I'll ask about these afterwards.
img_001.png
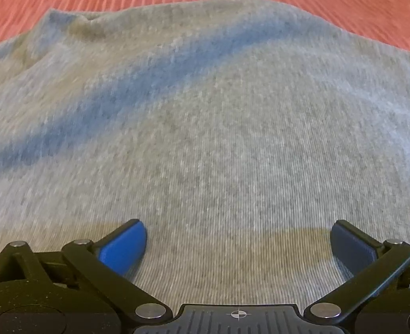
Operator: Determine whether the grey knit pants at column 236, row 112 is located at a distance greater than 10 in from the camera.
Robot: no
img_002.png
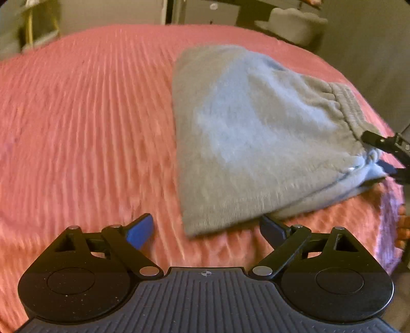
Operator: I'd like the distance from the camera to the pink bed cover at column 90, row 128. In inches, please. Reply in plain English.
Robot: From the lens, the pink bed cover at column 90, row 128 is about 7.6 in away.
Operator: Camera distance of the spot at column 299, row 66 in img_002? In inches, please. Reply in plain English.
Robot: The depth of the spot at column 299, row 66 in img_002 is 17.5 in.
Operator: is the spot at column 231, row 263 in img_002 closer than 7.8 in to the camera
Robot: yes
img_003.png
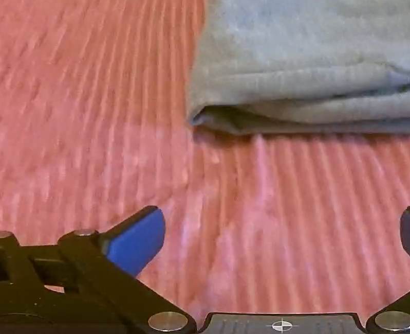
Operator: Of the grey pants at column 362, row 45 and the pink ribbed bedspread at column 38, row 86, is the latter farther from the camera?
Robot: yes
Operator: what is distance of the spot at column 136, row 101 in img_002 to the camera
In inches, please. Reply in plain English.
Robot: By my estimate, the spot at column 136, row 101 in img_002 is 9.2 in from the camera.
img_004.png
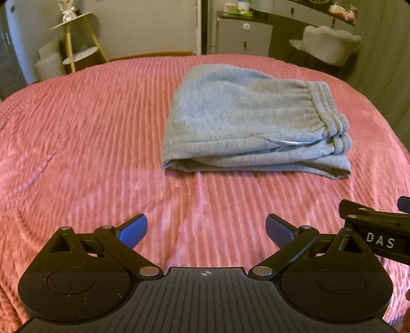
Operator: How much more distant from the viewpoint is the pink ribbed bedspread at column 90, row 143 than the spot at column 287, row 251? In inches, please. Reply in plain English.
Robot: Seen from the camera, the pink ribbed bedspread at column 90, row 143 lies further off than the spot at column 287, row 251 by about 8.8 in.
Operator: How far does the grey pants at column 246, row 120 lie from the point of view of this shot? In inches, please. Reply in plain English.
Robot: The distance between the lens and the grey pants at column 246, row 120 is 10.9 in.
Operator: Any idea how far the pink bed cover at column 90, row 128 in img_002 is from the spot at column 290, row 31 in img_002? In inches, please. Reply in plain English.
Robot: Taking depth into account, the pink bed cover at column 90, row 128 in img_002 and the spot at column 290, row 31 in img_002 are 57.6 in apart.
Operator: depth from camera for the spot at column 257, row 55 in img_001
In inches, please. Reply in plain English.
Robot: The camera sees the spot at column 257, row 55 in img_001 at a depth of 8.8 in.
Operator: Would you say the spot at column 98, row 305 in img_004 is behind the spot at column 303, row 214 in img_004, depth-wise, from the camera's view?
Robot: no
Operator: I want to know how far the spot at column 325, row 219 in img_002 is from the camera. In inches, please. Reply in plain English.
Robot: Looking through the camera, the spot at column 325, row 219 in img_002 is about 6.4 in away.
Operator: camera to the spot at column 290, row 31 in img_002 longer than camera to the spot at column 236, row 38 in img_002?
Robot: yes
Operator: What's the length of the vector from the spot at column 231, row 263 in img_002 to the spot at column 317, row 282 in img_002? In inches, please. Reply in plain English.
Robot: Straight-line distance, the spot at column 231, row 263 in img_002 to the spot at column 317, row 282 in img_002: 3.8 in.
